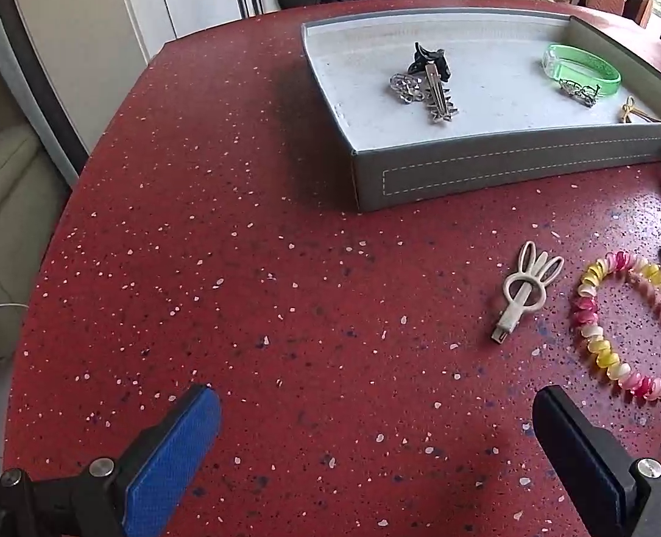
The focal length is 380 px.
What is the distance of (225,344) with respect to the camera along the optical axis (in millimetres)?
151

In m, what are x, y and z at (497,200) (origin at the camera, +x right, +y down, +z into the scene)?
(0.083, -0.035, 0.174)

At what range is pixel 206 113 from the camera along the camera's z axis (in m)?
0.27

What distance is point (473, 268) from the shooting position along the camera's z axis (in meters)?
0.15

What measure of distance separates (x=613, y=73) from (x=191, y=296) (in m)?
0.36

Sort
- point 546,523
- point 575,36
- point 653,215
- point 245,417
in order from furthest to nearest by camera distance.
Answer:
point 575,36, point 653,215, point 245,417, point 546,523

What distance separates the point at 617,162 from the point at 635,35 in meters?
0.42

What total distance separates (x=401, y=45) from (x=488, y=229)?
222 millimetres

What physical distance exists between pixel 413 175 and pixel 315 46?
20.2 cm

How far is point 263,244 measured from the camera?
0.587 ft

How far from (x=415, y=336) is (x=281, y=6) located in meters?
1.07

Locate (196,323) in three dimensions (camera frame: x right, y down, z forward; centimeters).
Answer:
(-6.0, 2.4, 15.9)

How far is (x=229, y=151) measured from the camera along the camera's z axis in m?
0.23

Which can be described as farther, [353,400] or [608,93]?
[608,93]

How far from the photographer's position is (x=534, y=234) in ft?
0.52

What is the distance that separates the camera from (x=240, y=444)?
126 millimetres

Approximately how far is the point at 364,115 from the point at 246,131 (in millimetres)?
80

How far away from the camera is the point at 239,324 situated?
0.16 metres

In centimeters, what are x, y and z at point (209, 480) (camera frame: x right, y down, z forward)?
(-4.7, 7.8, 11.9)

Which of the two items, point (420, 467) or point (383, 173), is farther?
point (383, 173)

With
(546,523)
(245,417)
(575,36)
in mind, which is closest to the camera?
(546,523)

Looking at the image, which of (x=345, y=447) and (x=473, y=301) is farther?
(x=473, y=301)

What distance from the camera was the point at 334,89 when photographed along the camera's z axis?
0.830ft
